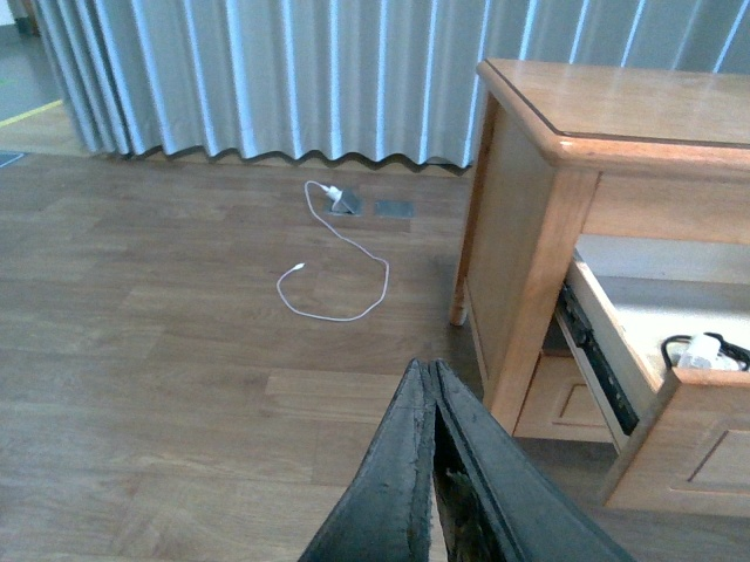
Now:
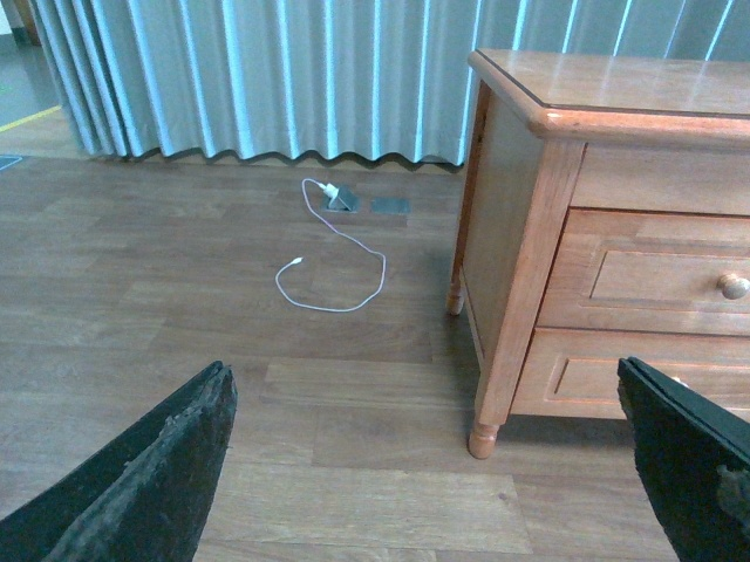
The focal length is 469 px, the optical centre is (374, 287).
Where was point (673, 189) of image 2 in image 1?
[689, 218]
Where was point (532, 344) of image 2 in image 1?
[538, 369]
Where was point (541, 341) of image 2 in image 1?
[548, 366]
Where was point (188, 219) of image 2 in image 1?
[189, 221]
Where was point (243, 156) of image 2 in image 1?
[245, 155]
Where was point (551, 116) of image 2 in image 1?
[564, 144]
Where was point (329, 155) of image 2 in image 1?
[333, 155]
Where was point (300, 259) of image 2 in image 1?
[302, 264]
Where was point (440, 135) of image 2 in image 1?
[445, 136]
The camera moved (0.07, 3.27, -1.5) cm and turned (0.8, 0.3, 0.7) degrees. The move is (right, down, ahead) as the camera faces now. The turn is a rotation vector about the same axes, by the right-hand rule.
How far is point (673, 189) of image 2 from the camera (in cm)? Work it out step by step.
In image 1: (689, 218)
Lens distortion: small
Corrected for the turn = (689, 218) rotated by (-0.8, -0.3, -0.7) degrees = (684, 221)
Disparity in y = 221 - 189 = 32 px
Pixels from centre = 221 - 287 = -66 px
Depth = (focal length * move down - pixels from centre * move ahead) / disparity = (469 * 3.27 - (-66) * (-1.5)) / 32 = (1533.63 - 99) / 32 = 1434.63 / 32 = 44.8 cm
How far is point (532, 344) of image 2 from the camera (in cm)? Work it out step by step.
In image 1: (538, 369)
Lens distortion: small
Corrected for the turn = (538, 369) rotated by (-0.8, -0.3, -0.7) degrees = (537, 374)
Disparity in y = 374 - 344 = 30 px
Pixels from centre = 374 - 287 = 87 px
Depth = (focal length * move down - pixels from centre * move ahead) / disparity = (469 * 3.27 - 87 * (-1.5)) / 30 = (1533.63 - (-130.5)) / 30 = 1664.13 / 30 = 55.5 cm
